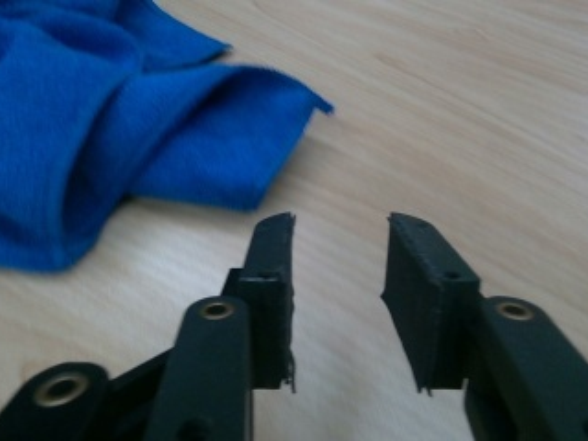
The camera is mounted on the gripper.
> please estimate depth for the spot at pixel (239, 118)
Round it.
17 cm from the camera.
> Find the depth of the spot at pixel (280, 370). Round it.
It's about 8 cm away.
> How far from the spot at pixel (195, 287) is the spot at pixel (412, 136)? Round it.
Close to 13 cm.
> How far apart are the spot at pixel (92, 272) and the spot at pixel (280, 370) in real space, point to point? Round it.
Around 11 cm, point to point.
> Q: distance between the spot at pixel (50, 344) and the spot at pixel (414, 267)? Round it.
~13 cm
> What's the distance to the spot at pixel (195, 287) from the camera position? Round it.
Estimated at 15 cm.
